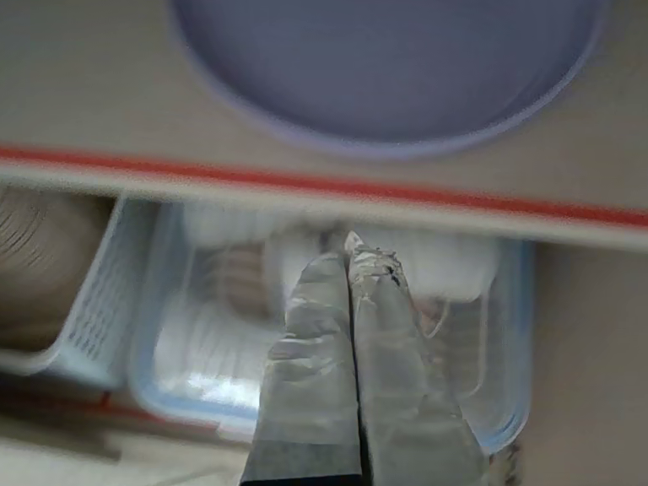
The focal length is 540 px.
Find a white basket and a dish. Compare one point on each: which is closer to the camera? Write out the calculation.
White basket: pixel (97, 324), depth: about 50.5 cm
Dish: pixel (385, 64), depth: about 26.6 cm
Depths: 26.6 < 50.5
Answer: dish
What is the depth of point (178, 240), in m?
0.467
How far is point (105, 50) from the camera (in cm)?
28.0
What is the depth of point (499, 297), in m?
0.439
